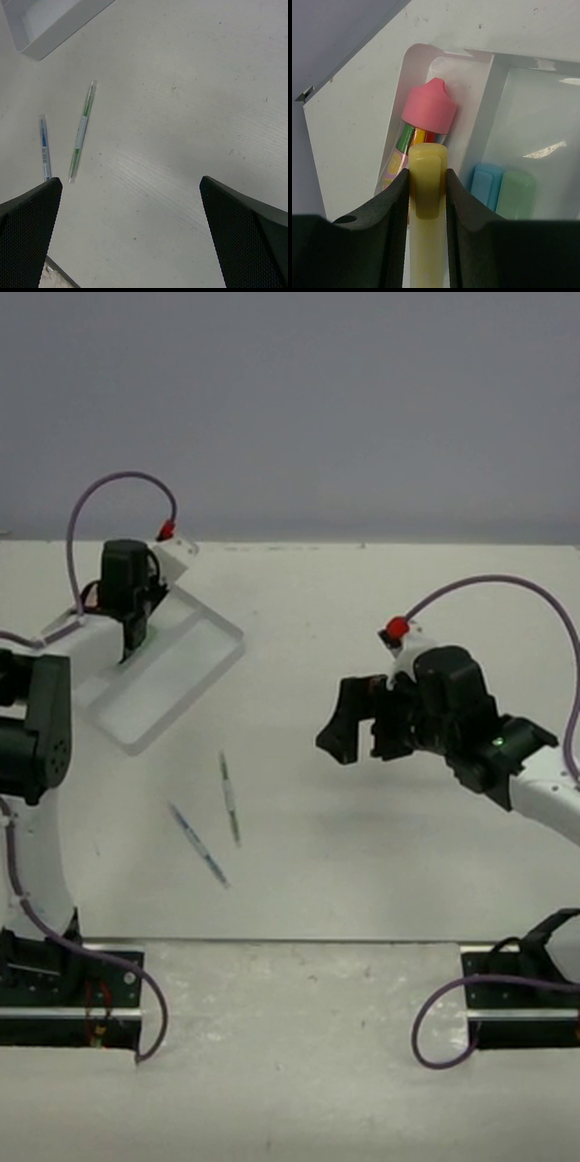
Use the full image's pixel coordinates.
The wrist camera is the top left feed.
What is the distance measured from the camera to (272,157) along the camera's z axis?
247 millimetres

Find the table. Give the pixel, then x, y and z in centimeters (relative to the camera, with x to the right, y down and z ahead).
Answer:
(206,90), at (7.2, -6.2, 27.7)

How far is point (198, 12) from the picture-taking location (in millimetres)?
286

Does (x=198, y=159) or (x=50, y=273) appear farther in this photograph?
(x=50, y=273)

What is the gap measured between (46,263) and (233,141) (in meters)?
0.33

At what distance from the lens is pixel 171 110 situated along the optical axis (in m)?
0.29

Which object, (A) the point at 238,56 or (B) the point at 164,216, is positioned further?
(B) the point at 164,216

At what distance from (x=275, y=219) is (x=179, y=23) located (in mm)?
275

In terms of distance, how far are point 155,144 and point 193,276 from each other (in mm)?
162

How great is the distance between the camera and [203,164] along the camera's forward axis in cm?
27.4

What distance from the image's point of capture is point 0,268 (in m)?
0.08

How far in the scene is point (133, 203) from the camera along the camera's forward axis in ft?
1.00

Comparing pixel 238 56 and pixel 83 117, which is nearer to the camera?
pixel 238 56

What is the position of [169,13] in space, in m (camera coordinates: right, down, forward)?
(0.031, -0.165, 0.300)

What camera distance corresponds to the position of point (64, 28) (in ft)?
1.13

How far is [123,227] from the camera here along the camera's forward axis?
31.0 cm

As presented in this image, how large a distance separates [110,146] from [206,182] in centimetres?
20.4

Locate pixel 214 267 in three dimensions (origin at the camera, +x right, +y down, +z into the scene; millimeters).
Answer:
(79, 138, 263)
